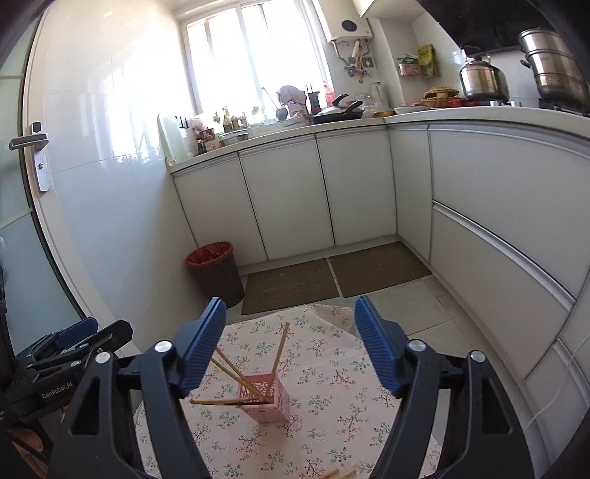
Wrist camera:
- Report the depth value at the spot at pixel (474, 195).
- About 21.5 in.
- how far away is the spot at pixel (190, 265) from the spot at pixel (261, 109)
- I'd say 50.2 in.
- What is the depth separation between the spot at pixel (129, 92) and the spot at pixel (261, 109), the farther of the two?
- Around 33.3 in, I think.
- Check: the spot at pixel (374, 88) nearer than 30 in to camera?
- No
- For this photo, is the spot at pixel (190, 265) or the spot at pixel (145, 349) closer to the camera?
- The spot at pixel (145, 349) is the nearer one.
- the depth at the spot at pixel (176, 191)?
- 45.1 in or so.
